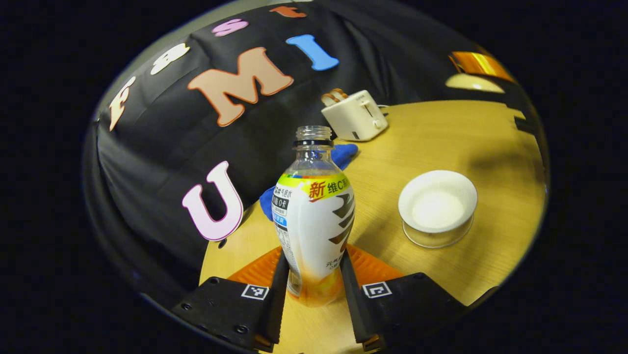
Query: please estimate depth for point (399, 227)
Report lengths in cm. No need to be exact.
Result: 17 centimetres
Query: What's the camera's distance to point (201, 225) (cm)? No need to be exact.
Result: 47 centimetres
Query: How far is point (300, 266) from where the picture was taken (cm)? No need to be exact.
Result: 10 centimetres
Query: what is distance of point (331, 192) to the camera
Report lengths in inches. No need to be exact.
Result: 3 inches
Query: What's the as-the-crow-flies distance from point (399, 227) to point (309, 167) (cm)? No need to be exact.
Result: 15 centimetres
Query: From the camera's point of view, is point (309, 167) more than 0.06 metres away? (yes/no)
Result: Yes
